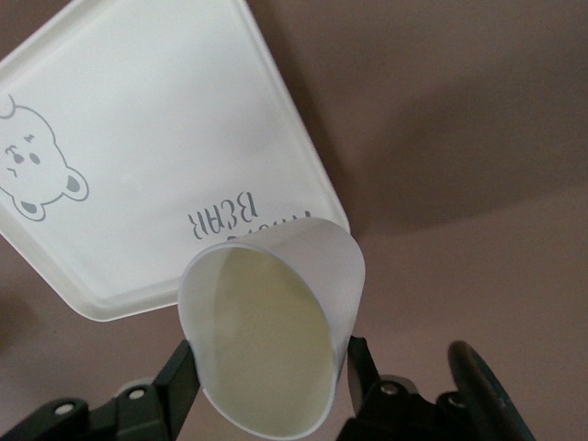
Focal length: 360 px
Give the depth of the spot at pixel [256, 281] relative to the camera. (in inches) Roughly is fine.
The spot at pixel [256, 281] sits about 7 inches away.
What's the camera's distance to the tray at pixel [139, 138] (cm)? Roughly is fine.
Estimated at 26 centimetres.
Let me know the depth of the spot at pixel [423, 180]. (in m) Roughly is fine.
It's about 0.23 metres away.
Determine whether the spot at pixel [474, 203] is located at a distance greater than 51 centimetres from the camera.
No
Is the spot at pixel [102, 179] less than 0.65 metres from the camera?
Yes
